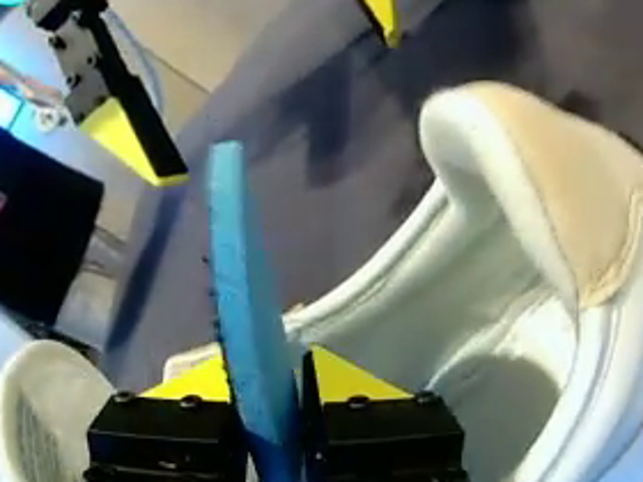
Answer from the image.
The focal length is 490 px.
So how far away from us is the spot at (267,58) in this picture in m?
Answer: 0.672 meters
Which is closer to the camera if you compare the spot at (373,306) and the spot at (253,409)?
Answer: The spot at (253,409)
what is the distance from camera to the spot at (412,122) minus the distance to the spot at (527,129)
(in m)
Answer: 0.236 meters
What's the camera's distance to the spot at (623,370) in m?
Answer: 0.071 meters
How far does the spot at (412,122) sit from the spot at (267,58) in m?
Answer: 0.431 meters
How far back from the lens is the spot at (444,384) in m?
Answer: 0.151 meters
